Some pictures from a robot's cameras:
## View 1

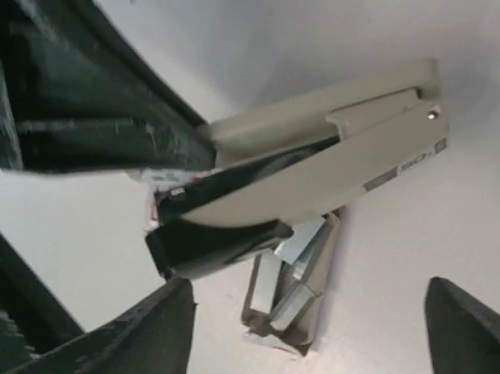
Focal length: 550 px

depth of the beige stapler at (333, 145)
237 millimeters
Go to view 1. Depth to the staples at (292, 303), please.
286 millimeters
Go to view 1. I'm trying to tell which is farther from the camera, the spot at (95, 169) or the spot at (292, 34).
The spot at (292, 34)
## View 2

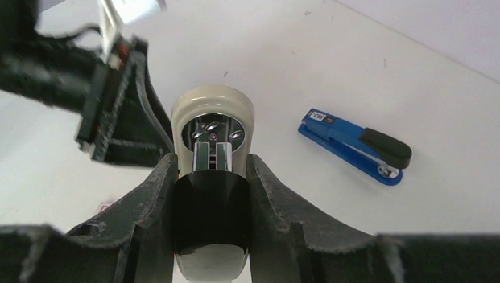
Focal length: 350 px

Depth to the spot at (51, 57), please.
264 millimeters
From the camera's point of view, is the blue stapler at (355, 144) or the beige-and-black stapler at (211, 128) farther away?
The blue stapler
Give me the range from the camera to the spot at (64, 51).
269 millimeters
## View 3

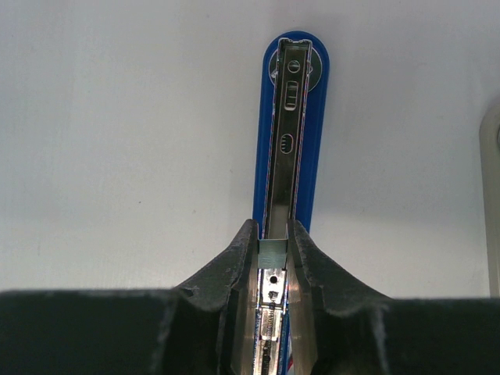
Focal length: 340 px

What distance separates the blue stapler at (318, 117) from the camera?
188 millimeters
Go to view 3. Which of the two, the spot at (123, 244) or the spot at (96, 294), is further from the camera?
The spot at (123, 244)
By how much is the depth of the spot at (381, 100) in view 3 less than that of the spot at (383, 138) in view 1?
41 millimeters
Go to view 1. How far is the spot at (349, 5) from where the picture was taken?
291 millimeters
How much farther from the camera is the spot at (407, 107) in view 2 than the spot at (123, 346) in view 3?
526 millimeters
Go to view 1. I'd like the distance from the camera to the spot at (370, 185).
228 millimeters
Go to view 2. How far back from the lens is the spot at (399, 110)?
555 millimeters
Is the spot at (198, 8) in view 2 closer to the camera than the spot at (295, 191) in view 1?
No
